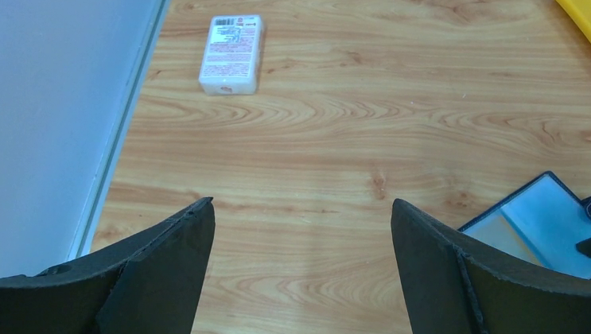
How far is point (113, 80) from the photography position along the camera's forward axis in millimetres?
481

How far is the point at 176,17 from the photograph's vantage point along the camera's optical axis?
51.8 centimetres

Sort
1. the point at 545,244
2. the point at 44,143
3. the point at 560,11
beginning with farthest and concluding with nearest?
the point at 560,11, the point at 44,143, the point at 545,244

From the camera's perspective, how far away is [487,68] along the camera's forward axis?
424mm

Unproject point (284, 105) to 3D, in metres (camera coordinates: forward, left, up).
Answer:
(0.437, 0.014, 0.078)

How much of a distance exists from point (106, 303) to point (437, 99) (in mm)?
422

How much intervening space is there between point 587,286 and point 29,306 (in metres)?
0.091

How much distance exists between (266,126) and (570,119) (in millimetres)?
359

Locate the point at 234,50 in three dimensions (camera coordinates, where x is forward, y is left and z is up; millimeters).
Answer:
(444, 79, 150)

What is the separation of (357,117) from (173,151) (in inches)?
9.11

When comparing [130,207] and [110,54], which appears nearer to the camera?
[130,207]

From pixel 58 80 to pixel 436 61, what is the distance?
458mm

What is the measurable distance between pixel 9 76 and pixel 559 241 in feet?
1.860

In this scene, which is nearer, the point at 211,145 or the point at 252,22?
the point at 211,145

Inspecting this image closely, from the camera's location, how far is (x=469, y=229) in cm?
34.3

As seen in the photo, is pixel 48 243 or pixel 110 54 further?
pixel 110 54

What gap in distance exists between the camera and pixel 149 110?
46.0 cm

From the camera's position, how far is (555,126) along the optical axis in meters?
0.385

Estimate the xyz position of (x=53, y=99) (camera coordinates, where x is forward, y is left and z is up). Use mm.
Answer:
(394, 275, 77)

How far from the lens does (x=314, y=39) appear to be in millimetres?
472

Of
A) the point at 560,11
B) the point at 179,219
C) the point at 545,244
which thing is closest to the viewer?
the point at 179,219

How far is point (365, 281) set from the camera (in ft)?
1.142

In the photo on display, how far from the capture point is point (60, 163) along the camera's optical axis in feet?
1.341
